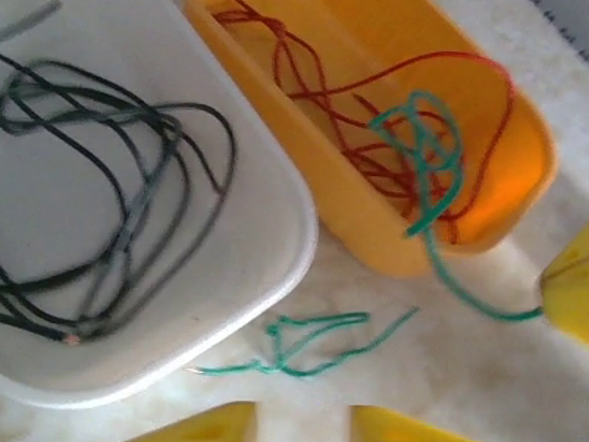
In this picture, how far from the camera is the orange tray at (397, 250)?
Options: 21.4 inches | 12.3 inches
12.3 inches
Is the camera more than 30 inches away from point (9, 266)?
Options: Yes | No
No
Given point (313, 223) and point (122, 46), return the one closer to the camera.
Options: point (122, 46) | point (313, 223)
point (313, 223)
Would you say point (223, 168) or point (475, 287) is farther from the camera?
Options: point (475, 287) | point (223, 168)
point (475, 287)
